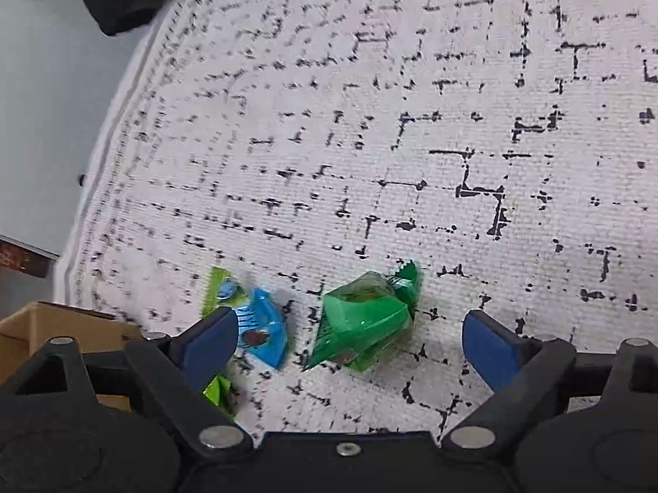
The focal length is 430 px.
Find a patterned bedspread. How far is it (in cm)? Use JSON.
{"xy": [523, 81], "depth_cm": 19.0}
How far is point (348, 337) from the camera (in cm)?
14.3
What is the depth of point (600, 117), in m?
0.161
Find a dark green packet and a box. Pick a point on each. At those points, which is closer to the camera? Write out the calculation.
Dark green packet: at (363, 315), depth ≈ 14.4 cm
Box: at (16, 336), depth ≈ 29.7 cm
Compare the depths: 14.4 < 29.7
Answer: dark green packet
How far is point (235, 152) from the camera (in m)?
0.283
